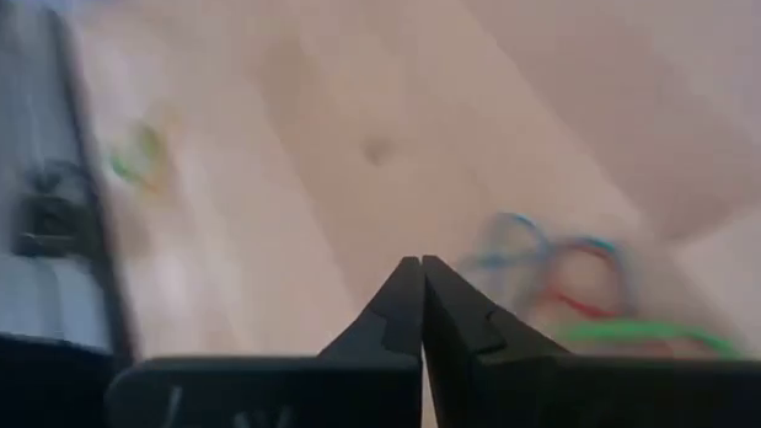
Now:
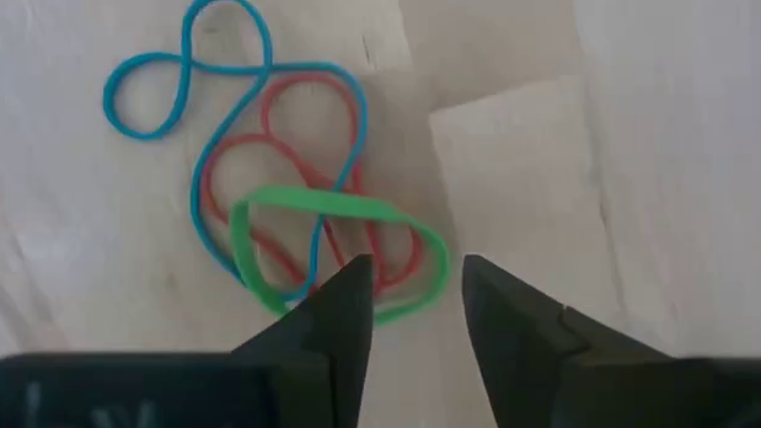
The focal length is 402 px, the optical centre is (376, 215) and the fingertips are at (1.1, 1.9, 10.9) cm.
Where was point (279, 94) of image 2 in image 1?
[557, 266]
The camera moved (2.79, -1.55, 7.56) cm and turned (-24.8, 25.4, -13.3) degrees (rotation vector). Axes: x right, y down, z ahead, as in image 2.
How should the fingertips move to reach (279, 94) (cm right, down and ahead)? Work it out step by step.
Same point in image 1: (557, 266)
Lens distortion: small
With the camera's turn undone = (557, 266) rotated by (24.8, -25.4, 13.3) degrees = (374, 108)
Shift in x = 374 - 279 = 95 px
Pixels from centre = 374 - 376 = -2 px
Depth = (focal length * move right - pixels from centre * move ahead) / shift = (402 * 2.79 - (-2) * 7.56) / 95 = (1121.58 - (-15.12)) / 95 = 1136.7 / 95 = 12.0 cm
Right of the camera = (x - centre x) * depth / focal length = (279 - 376) * 12.0 / 402 = -2.9 cm
Down from the camera = (y - centre y) * depth / focal length = (94 - 215) * 12.0 / 402 = -3.6 cm
From the fingertips = (right, down, depth) - fingertips = (-2.9, -3.6, 12.0) - (1.1, 1.9, 10.9) = (-4.0, -5.5, 1.1) cm
Between the fingers? no
